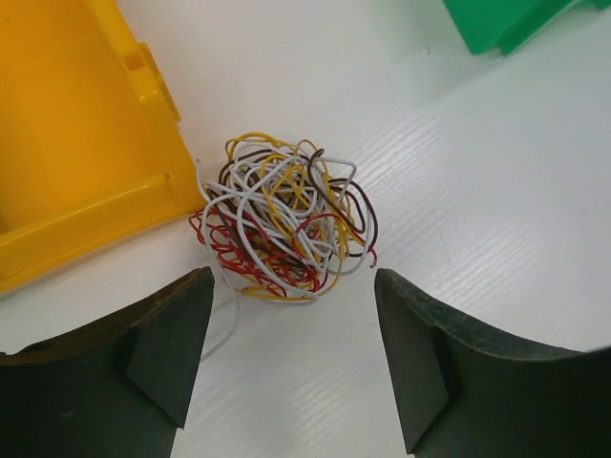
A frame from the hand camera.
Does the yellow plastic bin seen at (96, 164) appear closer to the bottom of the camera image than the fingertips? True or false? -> False
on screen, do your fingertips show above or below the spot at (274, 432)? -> Above
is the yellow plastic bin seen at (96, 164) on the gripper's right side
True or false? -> False
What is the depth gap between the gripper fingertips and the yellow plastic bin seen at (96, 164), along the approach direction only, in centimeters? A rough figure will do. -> Approximately 9 centimeters
